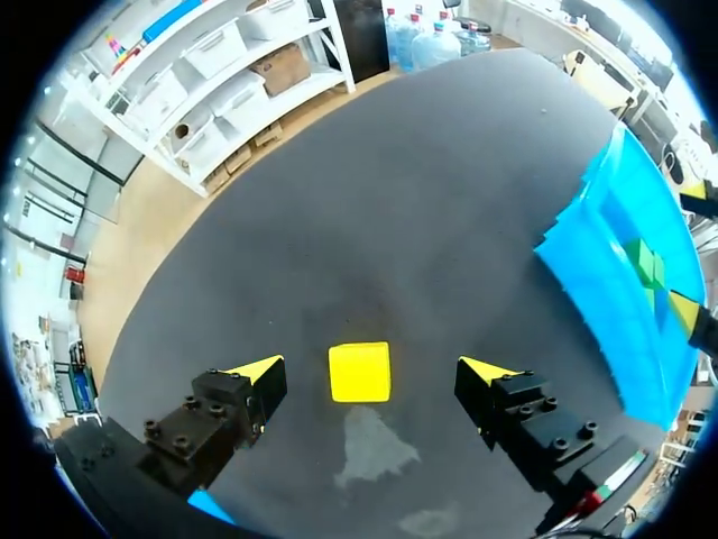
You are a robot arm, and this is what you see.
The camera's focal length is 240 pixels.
1. Which of the spot at pixel 441,376 and the spot at pixel 258,129 is at the greater distance from the camera?
a: the spot at pixel 258,129
b: the spot at pixel 441,376
a
2. Please give distance of the spot at pixel 328,372 from the spot at pixel 337,219.
a: 4.2 inches
b: 7.4 inches
c: 2.4 inches
a
3. What's nearer the camera in this picture, the spot at pixel 497,332 or the spot at pixel 430,92?
a: the spot at pixel 430,92
b: the spot at pixel 497,332
b
4. Work out how far the spot at pixel 328,372 is from the camera's viewpoint.
a: 5.8 inches
b: 10.4 inches
c: 3.2 inches
a
